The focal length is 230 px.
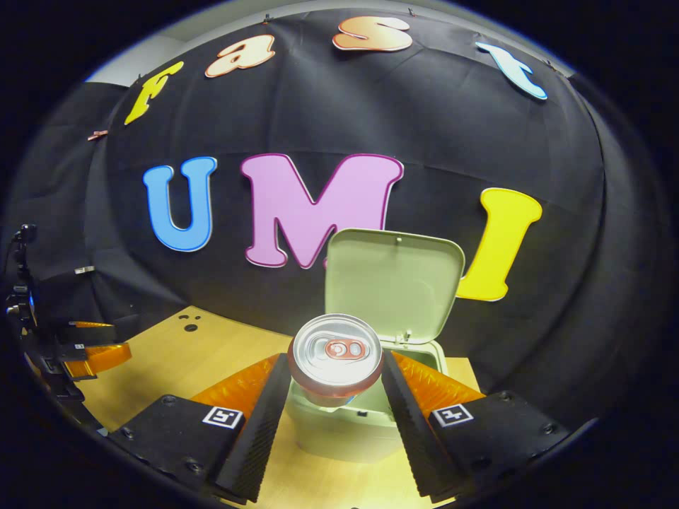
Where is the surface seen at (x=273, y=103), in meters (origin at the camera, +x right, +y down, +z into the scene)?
(-0.143, -0.383, 0.381)

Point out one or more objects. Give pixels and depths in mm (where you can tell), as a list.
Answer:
- bin (341,431)
- can (334,350): 112 mm

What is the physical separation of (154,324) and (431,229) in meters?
1.037

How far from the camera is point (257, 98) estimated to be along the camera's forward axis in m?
0.379

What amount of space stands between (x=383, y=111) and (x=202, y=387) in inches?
32.99

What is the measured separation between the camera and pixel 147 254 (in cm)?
61.1

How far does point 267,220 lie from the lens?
485 millimetres

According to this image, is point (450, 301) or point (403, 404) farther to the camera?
point (450, 301)

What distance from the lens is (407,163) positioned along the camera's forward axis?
0.387 metres

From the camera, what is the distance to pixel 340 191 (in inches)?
16.95

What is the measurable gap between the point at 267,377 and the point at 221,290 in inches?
25.28

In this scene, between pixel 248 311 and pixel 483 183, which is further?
pixel 248 311

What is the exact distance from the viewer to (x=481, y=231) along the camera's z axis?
401 millimetres

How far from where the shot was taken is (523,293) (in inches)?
17.02

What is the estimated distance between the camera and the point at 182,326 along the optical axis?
646 millimetres

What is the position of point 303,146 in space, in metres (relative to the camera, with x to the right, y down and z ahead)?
(-0.071, -0.249, 0.410)

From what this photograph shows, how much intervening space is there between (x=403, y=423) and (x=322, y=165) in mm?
454

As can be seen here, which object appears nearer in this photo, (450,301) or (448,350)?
(450,301)
